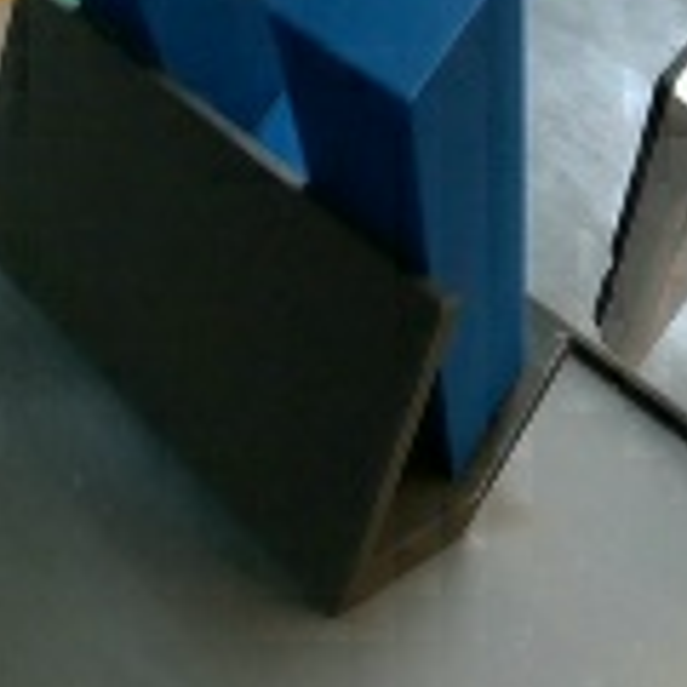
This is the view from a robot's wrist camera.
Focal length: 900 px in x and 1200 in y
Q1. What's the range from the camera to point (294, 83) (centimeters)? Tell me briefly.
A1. Point (294, 83) lies at roughly 14.7 cm from the camera.

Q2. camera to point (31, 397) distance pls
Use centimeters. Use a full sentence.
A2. In this image, the depth of point (31, 397) is roughly 17.5 cm.

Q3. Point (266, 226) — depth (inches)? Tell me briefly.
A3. In camera coordinates, point (266, 226) has a depth of 6.6 in.

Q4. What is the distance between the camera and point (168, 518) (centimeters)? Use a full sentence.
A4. The estimated depth of point (168, 518) from the camera is 16.6 cm.

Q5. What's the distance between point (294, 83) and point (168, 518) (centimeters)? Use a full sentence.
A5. Taking depth into account, point (294, 83) and point (168, 518) are 6.4 cm apart.

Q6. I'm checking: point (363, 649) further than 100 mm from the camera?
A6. Yes.

